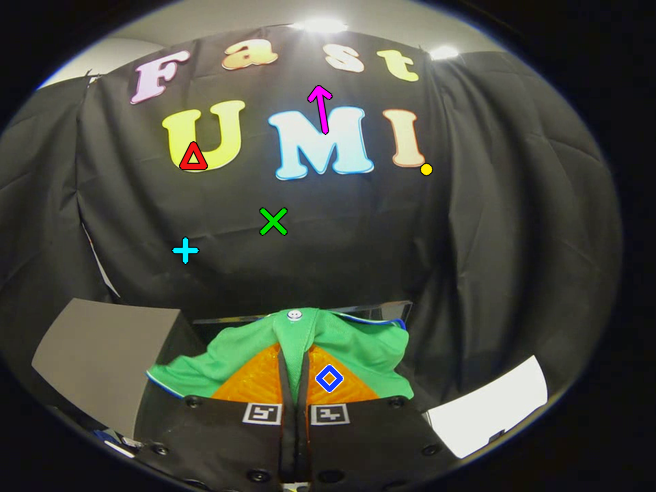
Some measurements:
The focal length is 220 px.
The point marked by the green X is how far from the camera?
79.7 cm.
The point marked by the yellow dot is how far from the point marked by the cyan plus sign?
108.8 cm.
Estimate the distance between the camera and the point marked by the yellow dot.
83.5 cm.
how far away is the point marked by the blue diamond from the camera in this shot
9.2 cm.
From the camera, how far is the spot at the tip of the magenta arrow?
61.2 cm.
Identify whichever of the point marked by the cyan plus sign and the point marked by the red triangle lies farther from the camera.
The point marked by the cyan plus sign.
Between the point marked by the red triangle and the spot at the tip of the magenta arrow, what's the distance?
54.9 cm.
